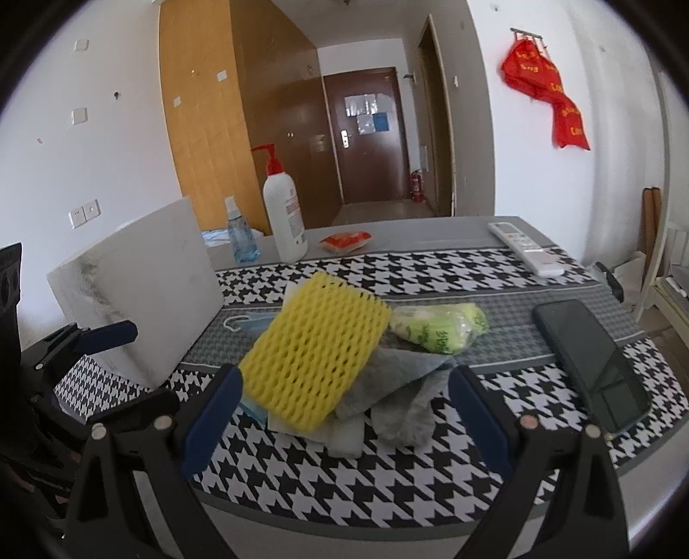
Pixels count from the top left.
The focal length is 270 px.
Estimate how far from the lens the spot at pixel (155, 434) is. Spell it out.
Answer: Six centimetres.
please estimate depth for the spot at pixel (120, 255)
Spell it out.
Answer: Seventeen centimetres.
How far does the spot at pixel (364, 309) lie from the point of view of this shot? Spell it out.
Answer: Nineteen centimetres.
